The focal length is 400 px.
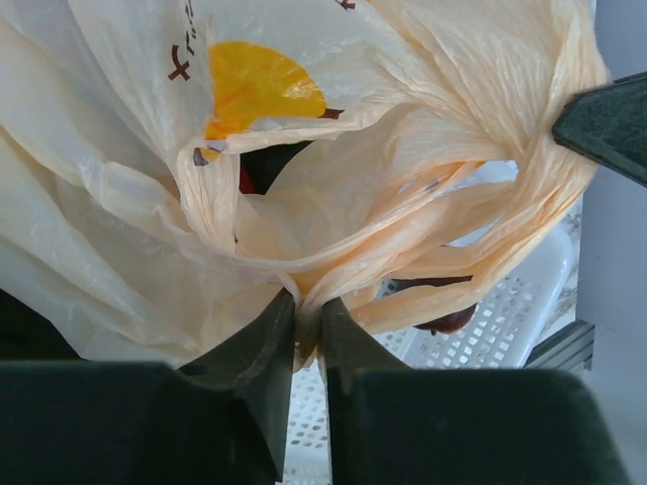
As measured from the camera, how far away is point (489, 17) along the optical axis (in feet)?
0.390

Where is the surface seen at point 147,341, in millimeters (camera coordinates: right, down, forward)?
(-89, 46, 195)

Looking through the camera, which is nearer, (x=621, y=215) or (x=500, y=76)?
(x=500, y=76)

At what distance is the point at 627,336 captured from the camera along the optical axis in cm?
60.0

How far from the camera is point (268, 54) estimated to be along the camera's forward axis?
12.4 cm

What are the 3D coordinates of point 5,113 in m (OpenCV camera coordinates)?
(-0.130, -0.054, 0.158)

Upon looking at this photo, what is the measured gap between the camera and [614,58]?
18.57 inches

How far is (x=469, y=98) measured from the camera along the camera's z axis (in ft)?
0.412

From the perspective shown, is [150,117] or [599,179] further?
[599,179]

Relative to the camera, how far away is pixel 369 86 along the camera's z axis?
128 millimetres

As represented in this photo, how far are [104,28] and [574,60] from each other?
5.97 inches

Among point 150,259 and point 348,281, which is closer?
point 348,281

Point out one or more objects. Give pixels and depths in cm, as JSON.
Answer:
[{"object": "bag", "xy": [308, 301], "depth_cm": 13.4}]

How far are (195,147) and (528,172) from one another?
0.362ft

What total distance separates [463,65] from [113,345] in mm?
194

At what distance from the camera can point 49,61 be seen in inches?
6.47

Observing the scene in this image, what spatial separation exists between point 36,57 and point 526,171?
0.641 ft

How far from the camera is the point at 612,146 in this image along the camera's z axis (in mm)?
111
